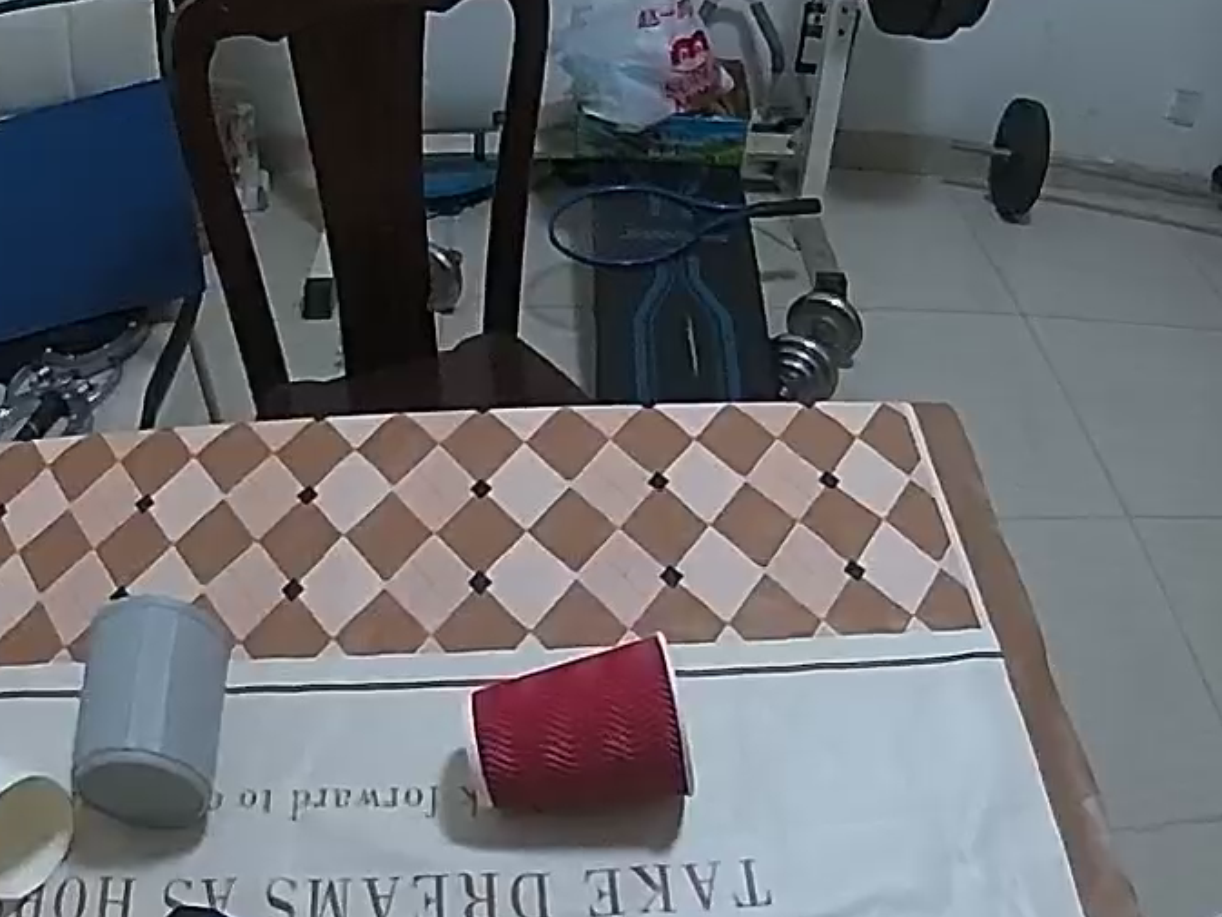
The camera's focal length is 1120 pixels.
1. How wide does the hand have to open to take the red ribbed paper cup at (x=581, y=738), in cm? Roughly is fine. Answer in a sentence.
To fit around the red ribbed paper cup at (x=581, y=738), the fingers should spread 10 cm.
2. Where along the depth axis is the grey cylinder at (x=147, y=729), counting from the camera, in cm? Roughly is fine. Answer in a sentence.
Seen from the camera, the grey cylinder at (x=147, y=729) lies at a depth of 50 cm.
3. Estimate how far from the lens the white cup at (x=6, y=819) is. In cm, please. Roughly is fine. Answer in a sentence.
The estimated depth of the white cup at (x=6, y=819) from the camera is 49 cm.
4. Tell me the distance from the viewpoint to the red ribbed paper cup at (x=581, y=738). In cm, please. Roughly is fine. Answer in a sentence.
From the lens, the red ribbed paper cup at (x=581, y=738) is about 54 cm away.
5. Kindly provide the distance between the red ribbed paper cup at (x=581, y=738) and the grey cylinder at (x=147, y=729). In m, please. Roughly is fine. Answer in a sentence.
The direct distance between the red ribbed paper cup at (x=581, y=738) and the grey cylinder at (x=147, y=729) works out to 0.22 m.
